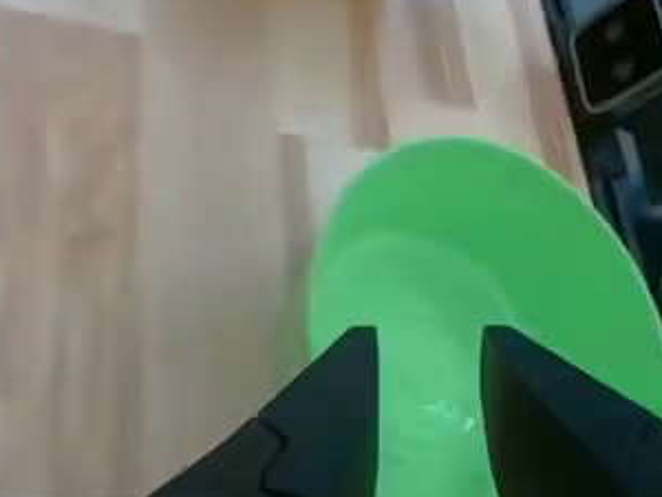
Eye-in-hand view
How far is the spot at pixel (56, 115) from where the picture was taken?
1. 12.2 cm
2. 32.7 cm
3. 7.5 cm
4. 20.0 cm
4
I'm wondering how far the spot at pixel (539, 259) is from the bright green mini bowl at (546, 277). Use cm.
0.6 cm
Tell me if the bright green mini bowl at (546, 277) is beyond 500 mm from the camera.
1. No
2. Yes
1
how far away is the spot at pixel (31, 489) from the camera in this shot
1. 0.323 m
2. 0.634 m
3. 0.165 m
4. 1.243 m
3
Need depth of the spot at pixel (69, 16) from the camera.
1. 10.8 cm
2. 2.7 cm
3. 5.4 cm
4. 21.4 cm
4
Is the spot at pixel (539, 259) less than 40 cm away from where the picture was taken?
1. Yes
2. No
1
